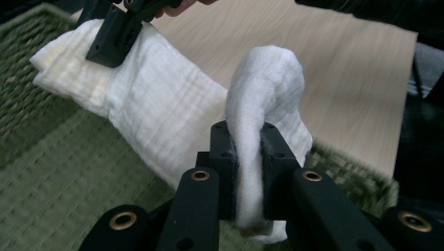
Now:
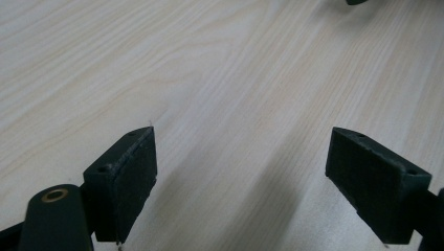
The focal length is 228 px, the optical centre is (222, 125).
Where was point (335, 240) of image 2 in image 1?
[319, 108]
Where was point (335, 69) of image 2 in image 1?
[312, 60]
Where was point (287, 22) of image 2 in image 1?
[291, 43]
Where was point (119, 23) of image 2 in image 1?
[225, 48]
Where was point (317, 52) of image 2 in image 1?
[305, 54]
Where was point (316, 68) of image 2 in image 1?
[305, 60]
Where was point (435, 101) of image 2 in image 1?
[350, 69]
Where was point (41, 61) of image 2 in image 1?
[203, 63]
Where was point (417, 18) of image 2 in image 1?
[343, 38]
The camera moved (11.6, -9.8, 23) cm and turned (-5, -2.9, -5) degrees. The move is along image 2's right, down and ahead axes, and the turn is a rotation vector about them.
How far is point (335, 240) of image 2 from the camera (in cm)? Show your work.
In image 1: (319, 108)
Lens distortion: small
Corrected for the turn = (319, 108) rotated by (5, 2.9, 5) degrees = (336, 97)
Disparity in y = 97 - 240 = -143 px
Pixels from centre = 97 - 125 = -28 px
Depth = (focal length × move down - pixels from centre × move ahead) / disparity = (228 × (-9.8) - (-28) × 23) / (-143) = (-2234.4 - (-644)) / (-143) = -1590.4 / (-143) = 11.1 cm
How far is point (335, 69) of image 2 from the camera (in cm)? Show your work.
In image 1: (312, 60)
Lens distortion: small
Corrected for the turn = (312, 60) rotated by (5, 2.9, 5) degrees = (335, 45)
Disparity in y = 45 - 69 = -24 px
Pixels from centre = 45 - 125 = -80 px
Depth = (focal length × move down - pixels from centre × move ahead) / disparity = (228 × (-9.8) - (-80) × 23) / (-24) = (-2234.4 - (-1840)) / (-24) = -394.4 / (-24) = 16.4 cm
